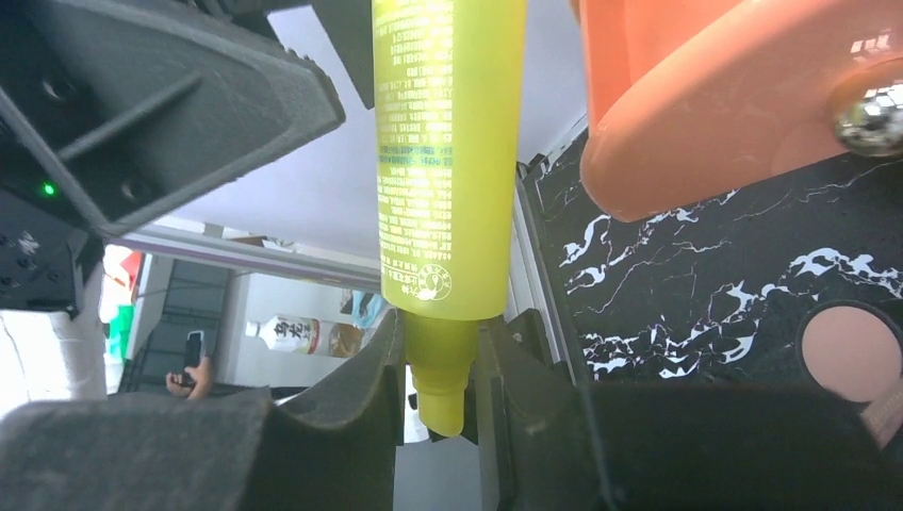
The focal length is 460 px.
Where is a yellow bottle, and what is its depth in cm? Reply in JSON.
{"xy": [446, 42], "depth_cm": 10.5}
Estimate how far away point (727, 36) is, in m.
0.104
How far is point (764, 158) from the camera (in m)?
0.145
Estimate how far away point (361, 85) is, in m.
0.212
